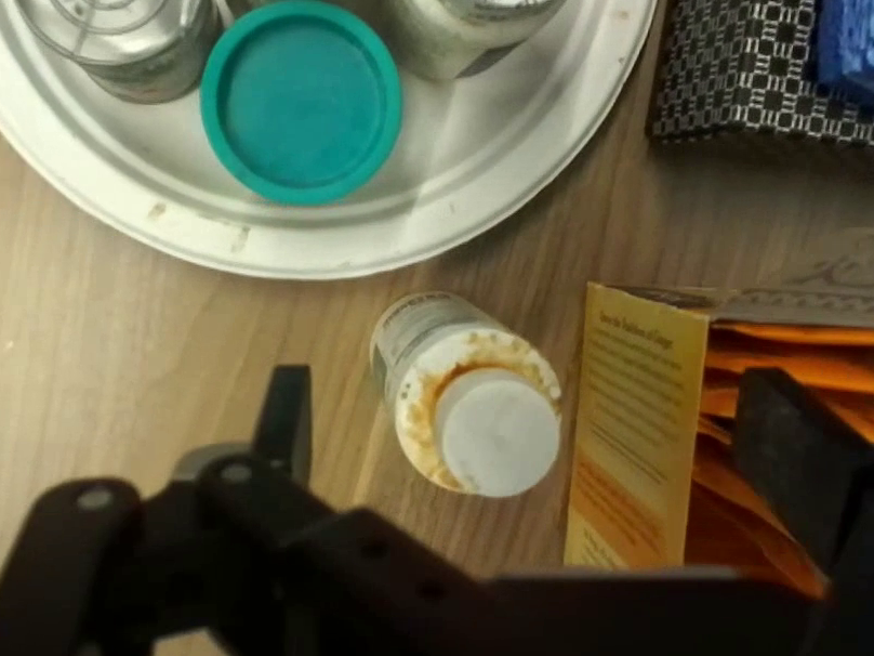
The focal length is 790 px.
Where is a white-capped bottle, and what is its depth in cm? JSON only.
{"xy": [466, 394], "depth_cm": 16.9}
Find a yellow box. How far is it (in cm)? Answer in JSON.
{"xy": [643, 420], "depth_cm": 21.7}
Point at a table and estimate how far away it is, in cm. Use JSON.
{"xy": [37, 431], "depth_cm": 25.8}
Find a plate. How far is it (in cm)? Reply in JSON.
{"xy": [353, 246], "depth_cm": 23.9}
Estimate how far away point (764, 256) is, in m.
0.27
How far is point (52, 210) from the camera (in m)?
0.25
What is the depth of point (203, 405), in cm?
26.1
